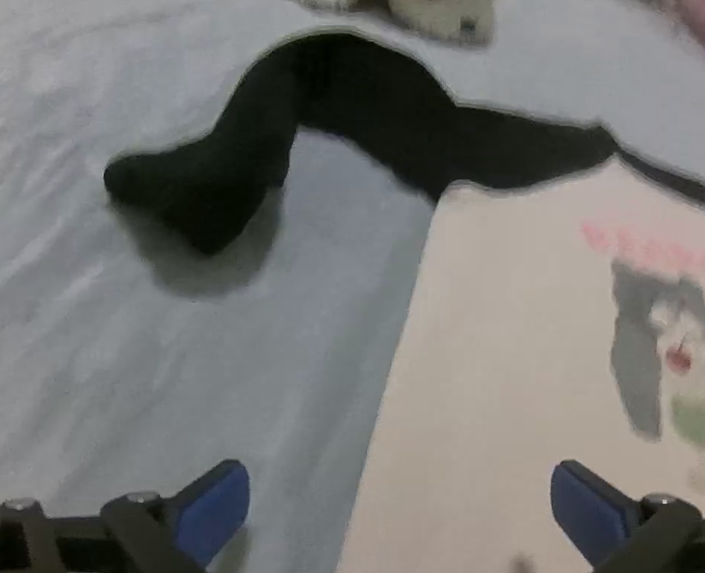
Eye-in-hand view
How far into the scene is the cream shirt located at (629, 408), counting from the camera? 210 millimeters
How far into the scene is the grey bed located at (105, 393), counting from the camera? 181 millimeters
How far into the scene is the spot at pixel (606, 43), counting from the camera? 679 millimeters
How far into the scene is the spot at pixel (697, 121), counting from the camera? 532 millimeters
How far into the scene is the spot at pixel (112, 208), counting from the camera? 251 millimeters
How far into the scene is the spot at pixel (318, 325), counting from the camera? 220 millimeters
